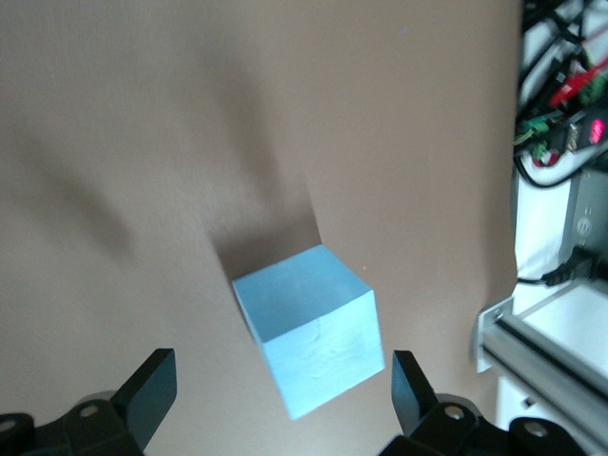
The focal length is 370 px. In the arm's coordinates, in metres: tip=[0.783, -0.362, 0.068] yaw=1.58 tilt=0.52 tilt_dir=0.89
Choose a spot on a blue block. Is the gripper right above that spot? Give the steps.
Blue block: at (309, 311)
Going straight down, the gripper lands at: (274, 354)
Error right in the picture ≈ 0.021 m
Error up in the picture ≈ 0.013 m
Picture right, in the arm's axes = (cos(yaw), sin(yaw)) = (cos(1.58), sin(1.58)) = (-0.009, 1.000)
Picture up, in the arm's axes = (-sin(yaw), cos(yaw)) = (-1.000, -0.009)
Move = error right * picture right + error up * picture up = 0.021 * (-0.009, 1.000) + 0.013 * (-1.000, -0.009) = (-0.013, 0.021) m
New position = tip + move = (0.783, -0.362) + (-0.013, 0.021) = (0.770, -0.341) m
Distance to move = sqrt((-0.013)^2 + 0.021^2) = 0.025 m
Lined up (within 0.02 m)? 0.025 >= 0.02, so no
